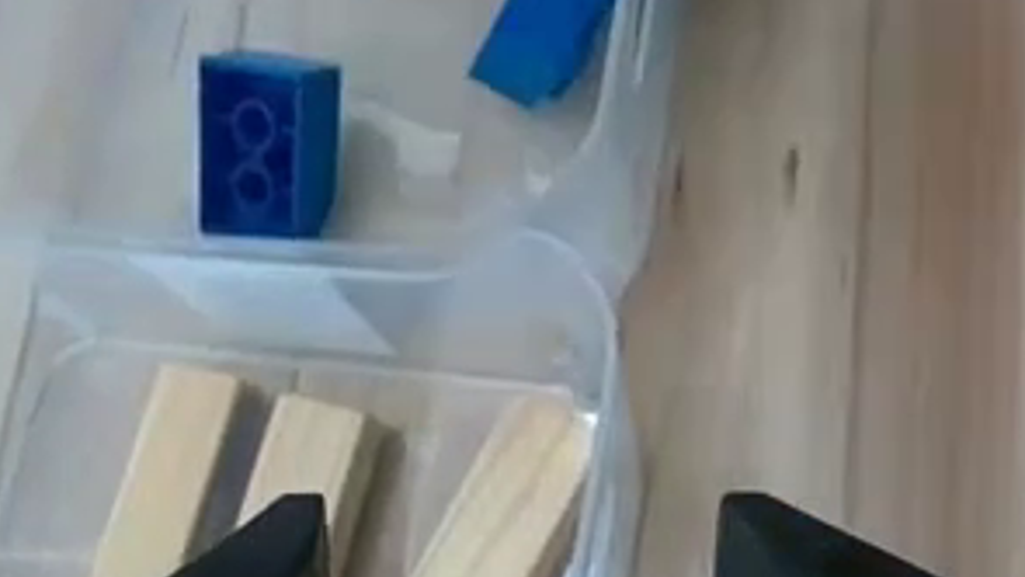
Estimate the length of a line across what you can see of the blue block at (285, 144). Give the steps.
Real size ≈ 3.7 cm
Endpoints: (203, 144), (338, 144)
Size in the image = 338 − 203 = 135 px
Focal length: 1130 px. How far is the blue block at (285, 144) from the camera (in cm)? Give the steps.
Depth = focal length × real size ÷ size in the image = 1130 × 3.7 ÷ 135 = 31.0 cm
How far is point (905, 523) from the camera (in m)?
0.239
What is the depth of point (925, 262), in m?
0.253
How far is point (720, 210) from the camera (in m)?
0.273
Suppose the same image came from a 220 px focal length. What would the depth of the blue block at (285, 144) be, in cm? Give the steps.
Depth = focal length × real size ÷ size in the image = 220 × 3.7 ÷ 135 = 6.0 cm
